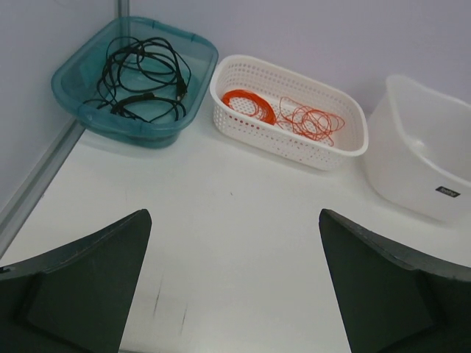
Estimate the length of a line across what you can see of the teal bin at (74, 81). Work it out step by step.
Physical span ~ 25.3 cm
Opposite edges: (70, 57), (200, 102)
Span in pixels = sqrt((200 - 70)**2 + (102 - 57)**2) = 138 px
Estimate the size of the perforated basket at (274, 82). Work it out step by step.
Physical span ~ 34.9 cm
Opposite edges: (210, 85), (367, 144)
Span in pixels = sqrt((367 - 210)**2 + (144 - 85)**2) = 168 px
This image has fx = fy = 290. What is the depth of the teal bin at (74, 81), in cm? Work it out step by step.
Depth = focal length * physical span / span in pixels = 290 * 25.3 / 138 = 53.2 cm
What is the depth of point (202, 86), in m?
0.582
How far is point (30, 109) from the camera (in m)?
0.453
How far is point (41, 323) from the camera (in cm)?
6.7
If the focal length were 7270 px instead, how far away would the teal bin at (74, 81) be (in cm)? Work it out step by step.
Depth = focal length * physical span / span in pixels = 7270 * 25.3 / 138 = 1332.8 cm
